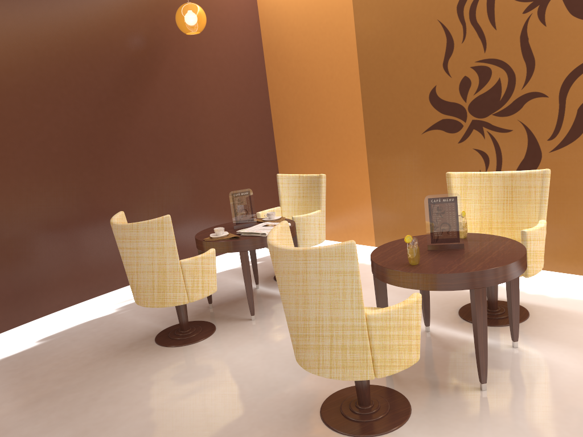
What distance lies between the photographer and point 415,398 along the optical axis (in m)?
2.72

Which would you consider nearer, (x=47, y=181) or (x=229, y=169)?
(x=47, y=181)

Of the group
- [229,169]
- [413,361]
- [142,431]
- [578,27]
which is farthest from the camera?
[229,169]

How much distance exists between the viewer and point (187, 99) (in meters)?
5.57

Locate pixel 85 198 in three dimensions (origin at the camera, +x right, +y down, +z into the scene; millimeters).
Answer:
(-1961, -193, 4811)

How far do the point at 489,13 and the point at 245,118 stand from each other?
3.02m

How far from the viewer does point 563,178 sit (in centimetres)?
386

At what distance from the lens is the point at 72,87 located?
4.68m

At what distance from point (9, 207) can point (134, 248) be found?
1.54m

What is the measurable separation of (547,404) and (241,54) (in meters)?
4.90

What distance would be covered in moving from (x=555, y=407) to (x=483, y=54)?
2813mm

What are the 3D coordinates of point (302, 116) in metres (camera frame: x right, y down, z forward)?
(0.12, -1.20, 5.93)

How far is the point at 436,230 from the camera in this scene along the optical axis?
9.84 feet

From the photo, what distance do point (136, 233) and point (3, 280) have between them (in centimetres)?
163

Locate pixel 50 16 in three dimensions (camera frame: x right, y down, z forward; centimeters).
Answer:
(-215, -181, 452)

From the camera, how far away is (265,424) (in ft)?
8.68

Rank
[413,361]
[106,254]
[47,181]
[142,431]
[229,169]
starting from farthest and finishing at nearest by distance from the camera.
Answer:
[229,169] → [106,254] → [47,181] → [142,431] → [413,361]

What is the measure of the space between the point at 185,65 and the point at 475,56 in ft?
9.92

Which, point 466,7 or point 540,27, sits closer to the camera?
point 540,27

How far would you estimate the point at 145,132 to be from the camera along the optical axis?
17.2 feet

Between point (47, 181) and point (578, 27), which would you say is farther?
point (47, 181)

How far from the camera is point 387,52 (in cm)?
483

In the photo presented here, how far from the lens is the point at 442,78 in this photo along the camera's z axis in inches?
175
